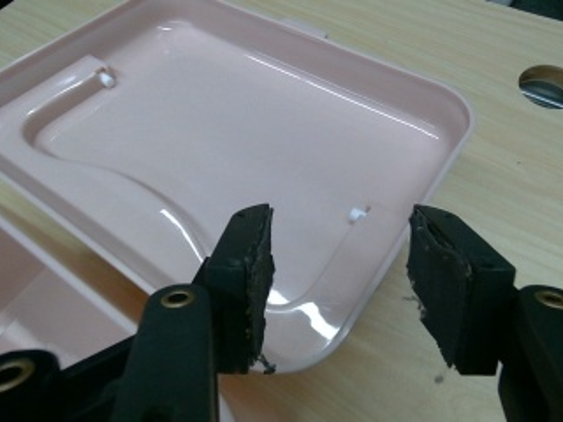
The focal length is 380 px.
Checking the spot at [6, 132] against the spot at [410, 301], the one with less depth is the spot at [6, 132].
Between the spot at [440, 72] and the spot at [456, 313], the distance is 12 in.
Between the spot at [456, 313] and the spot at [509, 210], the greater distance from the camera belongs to the spot at [509, 210].
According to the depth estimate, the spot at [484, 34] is 13 in from the camera.
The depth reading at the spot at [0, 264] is 10 in.
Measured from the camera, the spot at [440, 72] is 13 in away.
